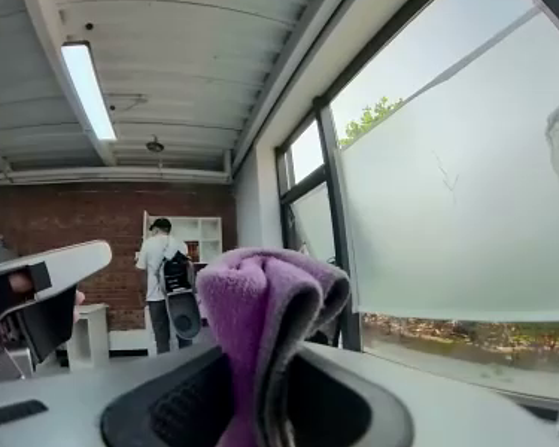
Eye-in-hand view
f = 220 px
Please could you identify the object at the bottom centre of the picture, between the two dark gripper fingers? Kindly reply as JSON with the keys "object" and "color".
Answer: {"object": "cloth", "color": "purple and grey"}
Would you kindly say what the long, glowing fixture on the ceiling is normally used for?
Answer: It is normally used to light up the room.
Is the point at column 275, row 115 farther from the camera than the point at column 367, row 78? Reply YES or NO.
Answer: YES
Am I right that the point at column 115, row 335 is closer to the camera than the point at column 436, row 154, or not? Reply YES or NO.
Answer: NO
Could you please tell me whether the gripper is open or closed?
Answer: The gripper is closed, with its fingers holding a purple and grey cloth.
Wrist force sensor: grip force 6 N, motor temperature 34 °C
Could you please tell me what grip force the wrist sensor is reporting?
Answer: The wrist sensor is reporting a grip force of 6 N.
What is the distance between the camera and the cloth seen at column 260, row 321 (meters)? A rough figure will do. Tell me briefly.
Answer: Depth: 0.1 m.
